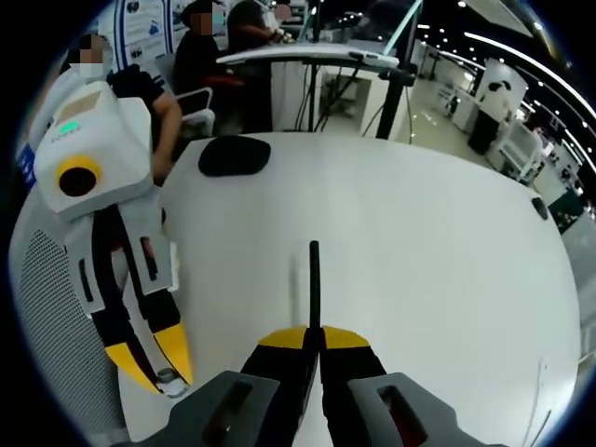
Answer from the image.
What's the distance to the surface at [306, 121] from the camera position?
Roughly 133.1 centimeters.
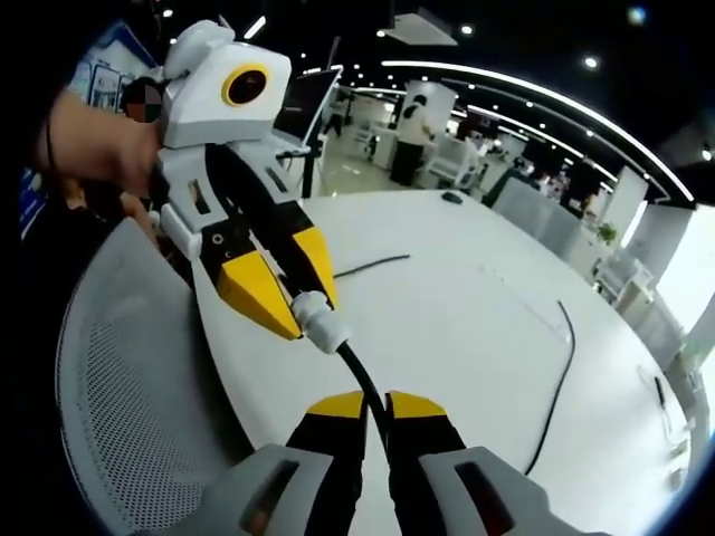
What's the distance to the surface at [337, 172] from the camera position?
Roughly 333.1 centimeters.
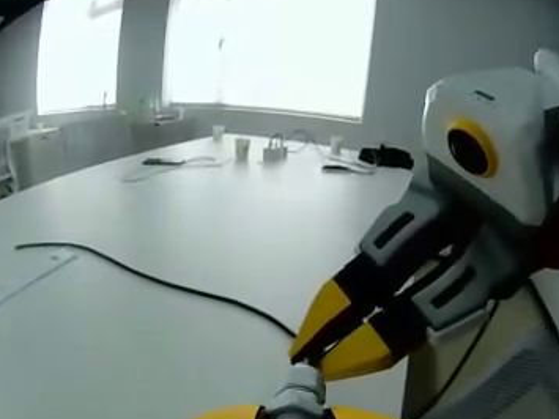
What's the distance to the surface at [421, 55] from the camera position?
Roughly 209.0 centimeters.
